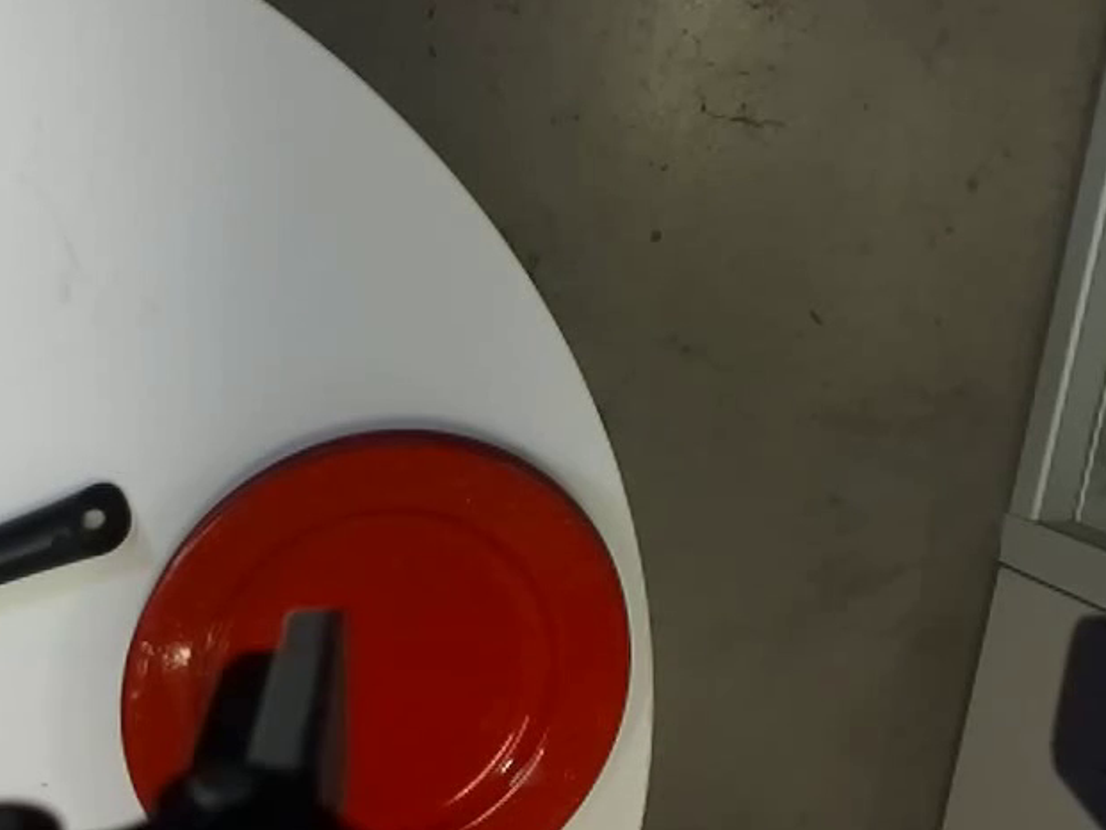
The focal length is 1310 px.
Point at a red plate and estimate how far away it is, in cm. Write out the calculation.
Pixel: (406, 528)
Edge pixels: (151, 593), (625, 684)
Apparent size = √((625 − 151)² + (684 − 593)²) = 483 px
Actual size ≈ 21.4 cm
Depth = focal length × actual size ÷ apparent size = 1310 × 21.4 ÷ 483 = 58.0 cm
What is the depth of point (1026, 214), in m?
1.471
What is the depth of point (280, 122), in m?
0.579
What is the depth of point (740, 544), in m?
1.479
